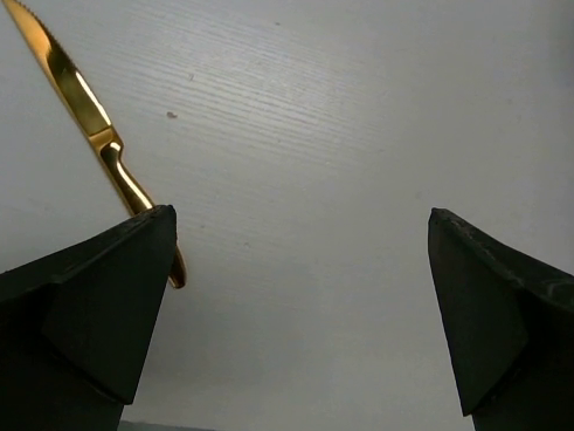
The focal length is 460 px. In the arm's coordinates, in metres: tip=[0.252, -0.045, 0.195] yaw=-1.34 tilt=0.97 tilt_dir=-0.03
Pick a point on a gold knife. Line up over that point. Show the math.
Gold knife: at (59, 67)
Going straight down, the gripper lands at: (219, 198)
Gap right in the image ≈ -0.103 m
Gap up in the image ≈ 0.085 m
Image right, in the arm's axes = (cos(yaw), sin(yaw)) = (cos(-1.34), sin(-1.34)) = (0.229, -0.973)
Image up, in the arm's axes = (-sin(yaw), cos(yaw)) = (0.973, 0.229)
Move = gap right × image right + gap up × image up = -0.103 × (0.229, -0.973) + 0.085 × (0.973, 0.229) = (0.059, 0.120) m
Goal = tip + move = (0.252, -0.045) + (0.059, 0.120) = (0.311, 0.075) m
Distance to move = √(0.059² + 0.120²) = 0.134 m
Lined up already (within 0.02 m)? 0.134 ≥ 0.02, so no
